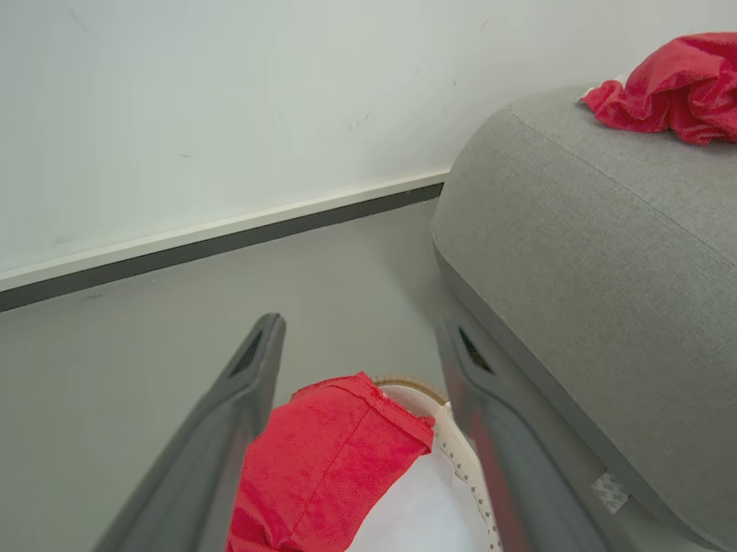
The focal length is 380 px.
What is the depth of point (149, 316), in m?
0.593
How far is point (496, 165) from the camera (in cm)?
46.5
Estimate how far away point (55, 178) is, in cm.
48.2
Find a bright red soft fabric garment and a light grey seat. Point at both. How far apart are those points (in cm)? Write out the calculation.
Bright red soft fabric garment: pixel (708, 89), depth ~ 33.6 cm
Light grey seat: pixel (640, 249), depth ~ 35.2 cm
Gap in the image plane ~ 16.2 cm
Depth gap = 35.2 - 33.6 = 1.6 cm
Total distance = sqrt(gap in the image plane**2 + depth gap**2) = sqrt(16.2**2 + 1.6**2) = 16.3 cm
